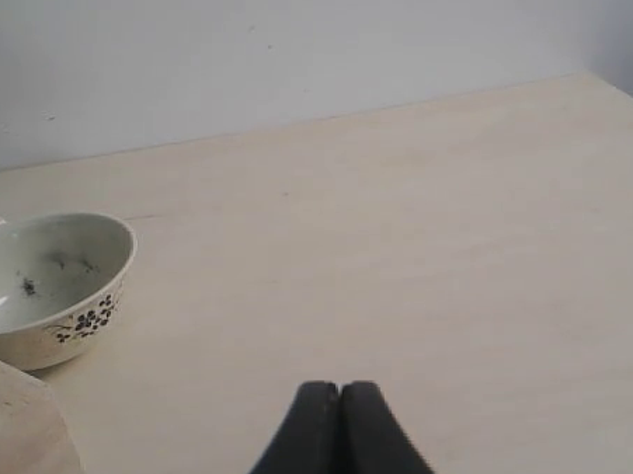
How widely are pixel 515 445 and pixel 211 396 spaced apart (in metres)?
0.16

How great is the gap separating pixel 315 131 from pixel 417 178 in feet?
0.47

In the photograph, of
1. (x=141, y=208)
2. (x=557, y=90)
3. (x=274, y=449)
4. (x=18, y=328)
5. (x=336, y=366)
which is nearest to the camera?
(x=274, y=449)

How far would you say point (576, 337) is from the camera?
396 millimetres

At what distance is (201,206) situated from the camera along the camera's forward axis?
0.57m

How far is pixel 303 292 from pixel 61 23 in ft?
1.12

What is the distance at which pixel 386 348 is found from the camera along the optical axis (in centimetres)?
40.4

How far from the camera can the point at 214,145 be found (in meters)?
0.67

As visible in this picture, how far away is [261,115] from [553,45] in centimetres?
30.6

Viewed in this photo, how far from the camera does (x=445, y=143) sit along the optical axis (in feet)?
2.06

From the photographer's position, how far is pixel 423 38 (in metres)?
0.68

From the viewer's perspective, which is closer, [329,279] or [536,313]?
[536,313]

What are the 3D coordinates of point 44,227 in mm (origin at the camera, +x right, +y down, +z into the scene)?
(-182, -6, 471)

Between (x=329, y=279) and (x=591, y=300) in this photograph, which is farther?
(x=329, y=279)

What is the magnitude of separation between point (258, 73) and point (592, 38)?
34.4 cm

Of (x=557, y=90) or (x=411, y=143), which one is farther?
(x=557, y=90)

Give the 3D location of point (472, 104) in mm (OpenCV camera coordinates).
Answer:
(157, -133, 693)

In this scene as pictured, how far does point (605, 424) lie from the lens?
34.2 centimetres

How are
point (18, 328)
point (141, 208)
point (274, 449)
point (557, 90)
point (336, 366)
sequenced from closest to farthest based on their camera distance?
point (274, 449), point (18, 328), point (336, 366), point (141, 208), point (557, 90)

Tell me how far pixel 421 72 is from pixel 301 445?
0.64m

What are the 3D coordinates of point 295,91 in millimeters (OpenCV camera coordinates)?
(-21, -143, 682)

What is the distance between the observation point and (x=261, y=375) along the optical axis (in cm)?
39.6

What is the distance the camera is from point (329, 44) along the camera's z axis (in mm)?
661
